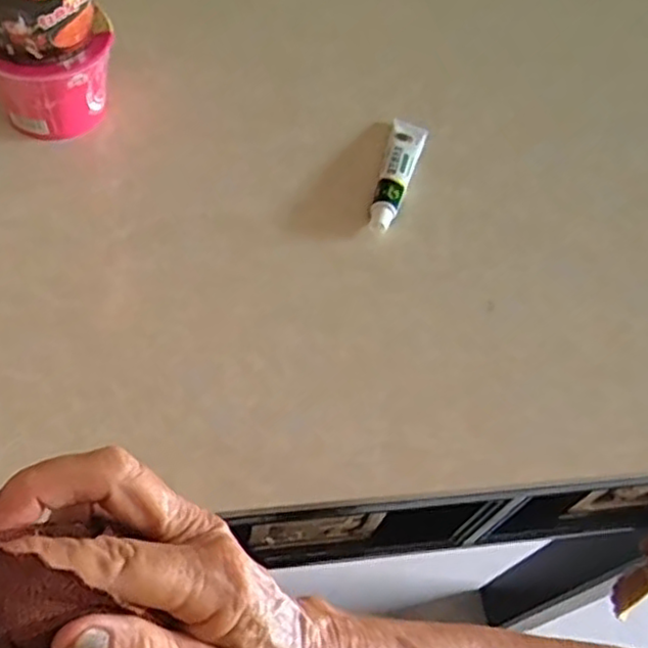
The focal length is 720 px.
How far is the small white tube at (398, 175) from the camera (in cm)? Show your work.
Opposite edges: (412, 124), (376, 230)
Actual size ≈ 8.5 cm
Size in pixels = sqrt((412 - 376)^2 + (230 - 124)^2) = 112 px
Depth = focal length * actual size / size in pixels = 720 * 8.5 / 112 = 54.6 cm
